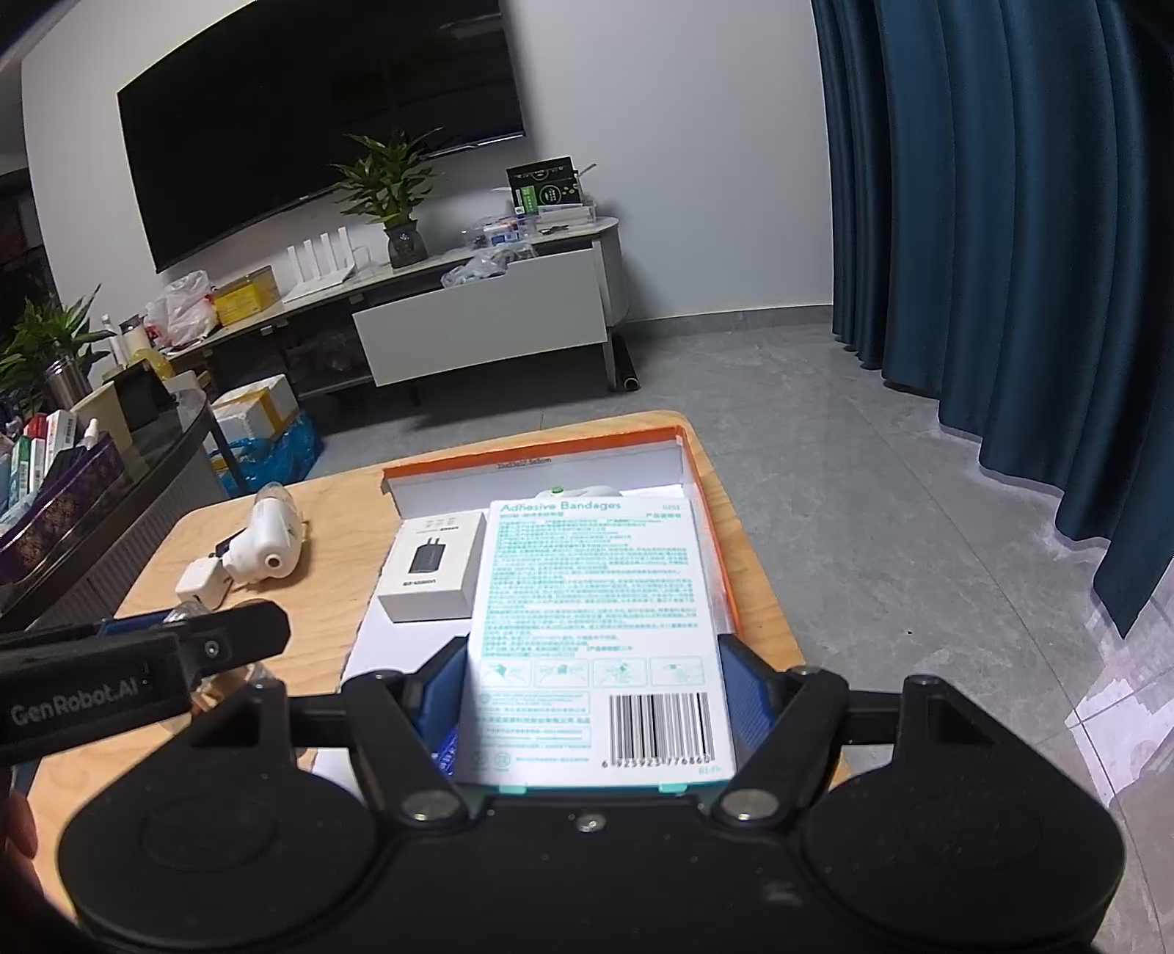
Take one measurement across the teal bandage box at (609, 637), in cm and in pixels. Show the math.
Physical size ≈ 6.3 cm
Edge pixels: (469, 638), (717, 637)
Size in the image = √((717 − 469)² + (638 − 637)²) = 248 px
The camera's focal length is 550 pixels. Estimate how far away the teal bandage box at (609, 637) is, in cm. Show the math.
Depth = focal length × physical size ÷ size in the image = 550 × 6.3 ÷ 248 = 14.0 cm
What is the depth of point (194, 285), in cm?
131.2
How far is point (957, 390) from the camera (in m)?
1.023
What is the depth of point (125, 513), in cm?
47.5
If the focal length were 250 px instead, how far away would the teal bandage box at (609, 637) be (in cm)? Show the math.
Depth = focal length × physical size ÷ size in the image = 250 × 6.3 ÷ 248 = 6.4 cm
